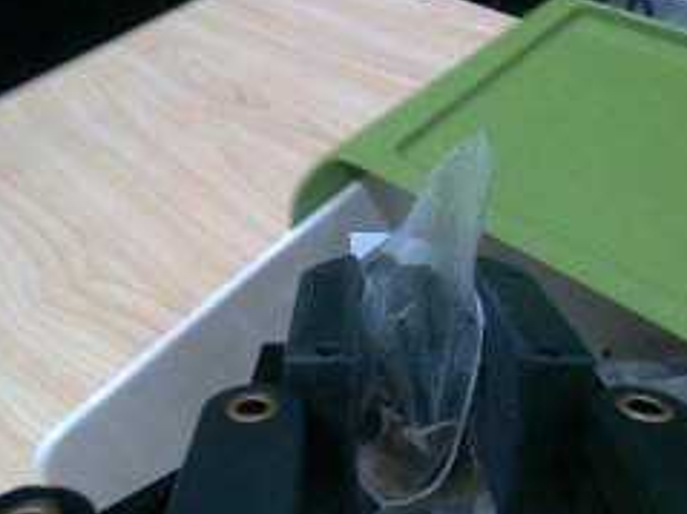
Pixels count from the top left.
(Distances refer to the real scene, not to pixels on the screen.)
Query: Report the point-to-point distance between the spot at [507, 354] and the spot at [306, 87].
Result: 15 inches
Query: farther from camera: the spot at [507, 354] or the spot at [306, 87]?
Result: The spot at [306, 87]
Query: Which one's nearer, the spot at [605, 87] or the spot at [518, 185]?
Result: The spot at [518, 185]
